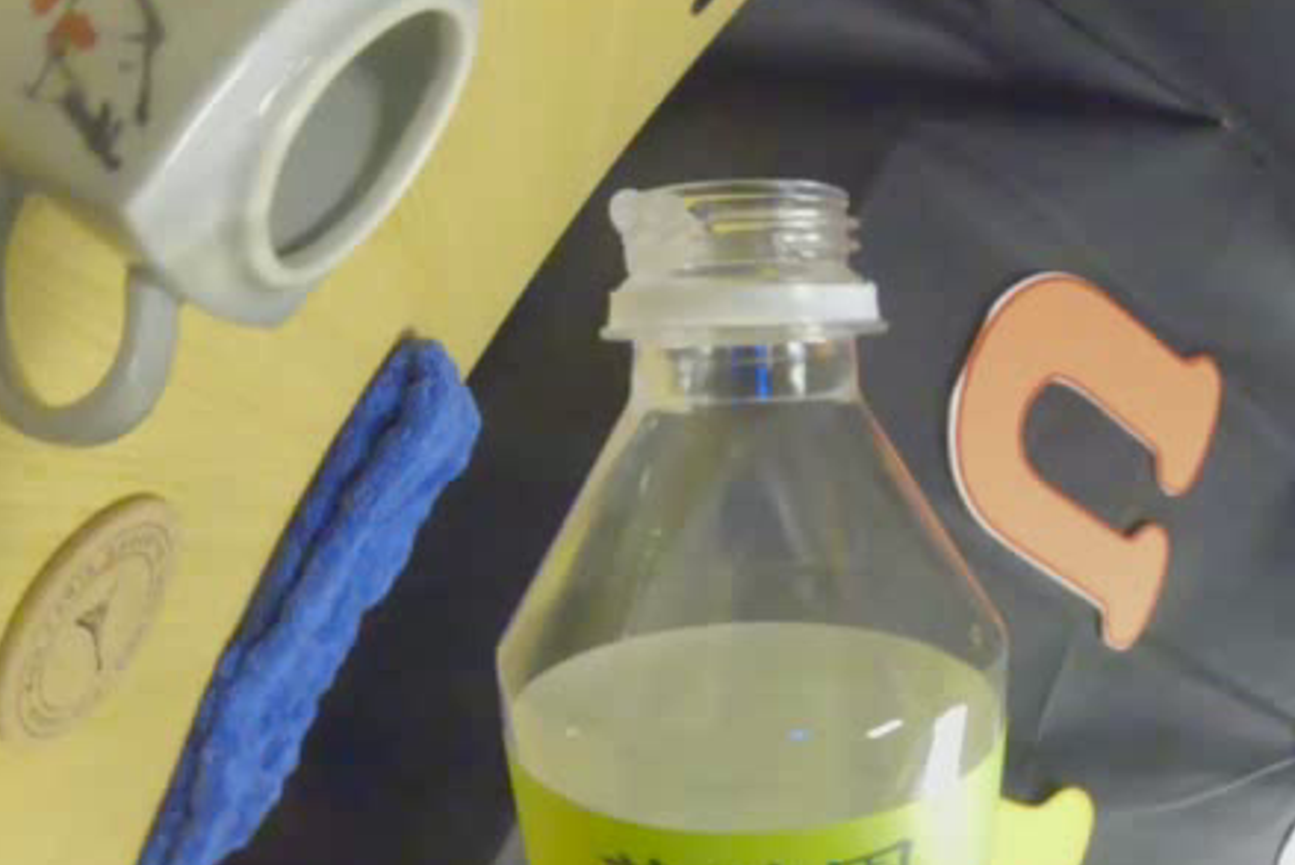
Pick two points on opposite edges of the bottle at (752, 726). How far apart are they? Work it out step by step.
Physical size ≈ 5.7 cm
Opposite edges: (508, 726), (1001, 726)
Size in pixels = 1001 - 508 = 493 px
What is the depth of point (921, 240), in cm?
83.9
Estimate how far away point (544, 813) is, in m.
0.102
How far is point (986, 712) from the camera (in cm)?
10.5
